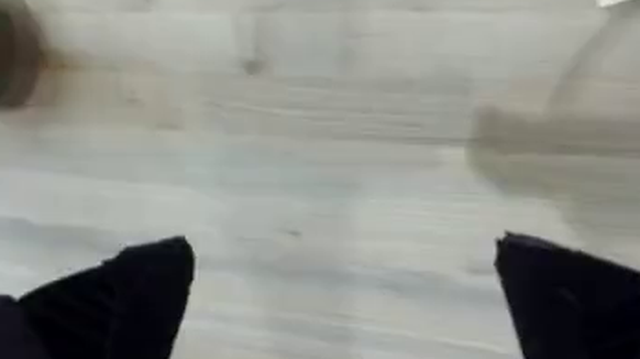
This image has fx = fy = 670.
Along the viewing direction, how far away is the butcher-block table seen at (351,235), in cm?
about 50.4 centimeters
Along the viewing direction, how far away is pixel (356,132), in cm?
about 48.8 centimeters
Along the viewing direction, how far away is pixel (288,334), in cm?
about 54.1 centimeters
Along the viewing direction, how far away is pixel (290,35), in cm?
about 49.6 centimeters
